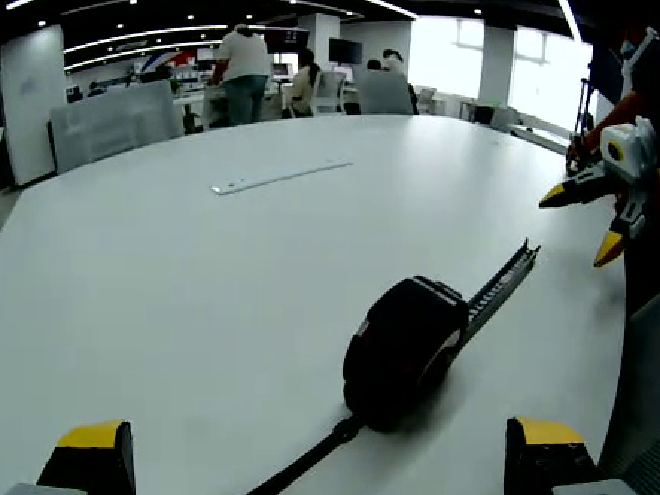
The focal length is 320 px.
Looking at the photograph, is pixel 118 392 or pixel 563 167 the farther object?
pixel 563 167

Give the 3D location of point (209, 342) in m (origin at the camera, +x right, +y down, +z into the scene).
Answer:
(-0.099, 0.076, 0.235)

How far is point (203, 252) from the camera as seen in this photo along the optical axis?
34.7 centimetres

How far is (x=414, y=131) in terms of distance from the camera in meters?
1.145

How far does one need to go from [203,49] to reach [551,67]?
22.473 feet

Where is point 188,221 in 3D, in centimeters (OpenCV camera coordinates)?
(-20.0, -3.9, 41.6)

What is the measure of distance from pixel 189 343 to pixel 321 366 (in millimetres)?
109

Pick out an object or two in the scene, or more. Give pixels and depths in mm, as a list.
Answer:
- case [404,345]: 153 mm

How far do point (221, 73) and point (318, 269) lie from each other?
296.6 centimetres

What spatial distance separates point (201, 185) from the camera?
0.538m

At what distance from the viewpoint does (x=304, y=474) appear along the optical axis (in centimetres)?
15.0

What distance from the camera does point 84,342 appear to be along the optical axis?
0.706 feet

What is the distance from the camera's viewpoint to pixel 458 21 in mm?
4670

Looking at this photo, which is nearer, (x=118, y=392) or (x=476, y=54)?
(x=118, y=392)

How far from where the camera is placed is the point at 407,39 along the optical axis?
5.567 meters

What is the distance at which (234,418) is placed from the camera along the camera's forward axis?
0.180m

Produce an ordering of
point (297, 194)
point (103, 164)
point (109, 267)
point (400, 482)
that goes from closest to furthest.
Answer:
point (400, 482)
point (109, 267)
point (297, 194)
point (103, 164)

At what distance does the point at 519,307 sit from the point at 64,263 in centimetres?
56.2
